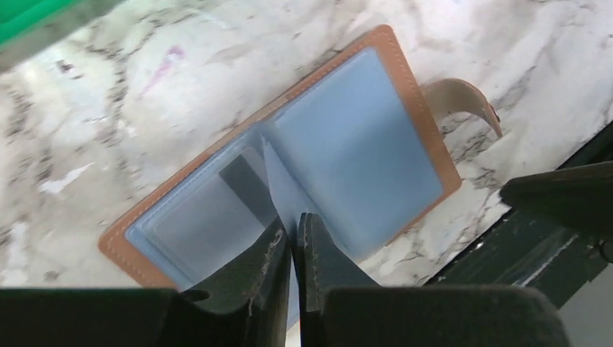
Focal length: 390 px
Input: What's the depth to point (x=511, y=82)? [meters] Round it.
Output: Depth: 0.23m.
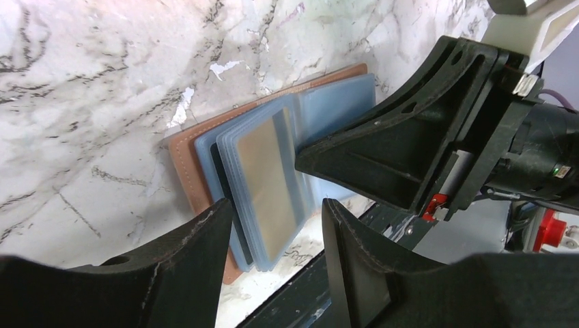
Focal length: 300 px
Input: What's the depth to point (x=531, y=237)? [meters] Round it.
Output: Depth: 1.21m.
